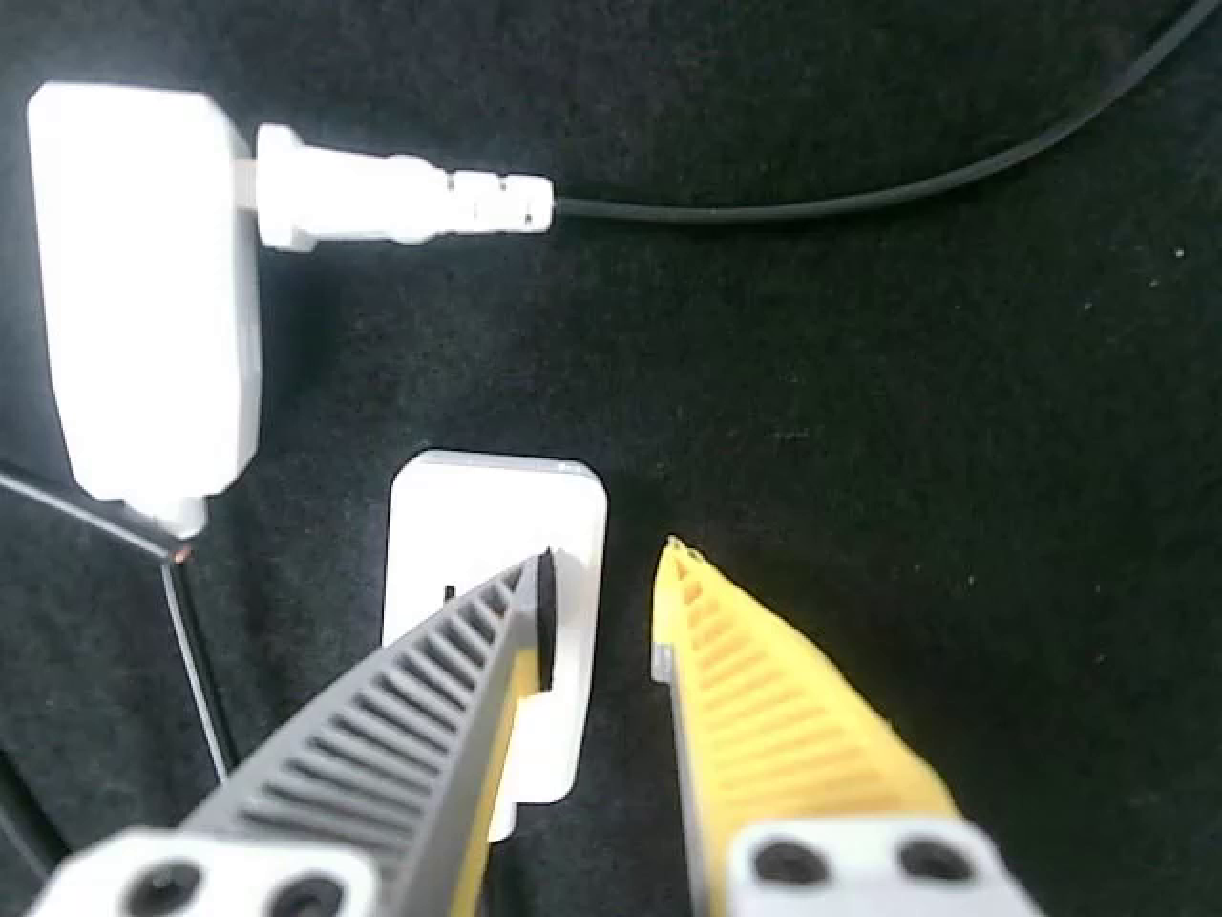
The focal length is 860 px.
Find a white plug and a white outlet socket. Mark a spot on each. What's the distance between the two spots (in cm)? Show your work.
White plug: pixel (400, 197), depth ≈ 11.7 cm
White outlet socket: pixel (485, 524), depth ≈ 12.9 cm
Offset across the image ≈ 4.6 cm
Depth offset = 12.9 − 11.7 = 1.2 cm
Distance = √(offset across the image² + depth offset²) = √(4.6² + 1.2²) = 4.8 cm
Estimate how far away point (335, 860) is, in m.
0.072
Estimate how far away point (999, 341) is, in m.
0.129
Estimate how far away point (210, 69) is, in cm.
11.6
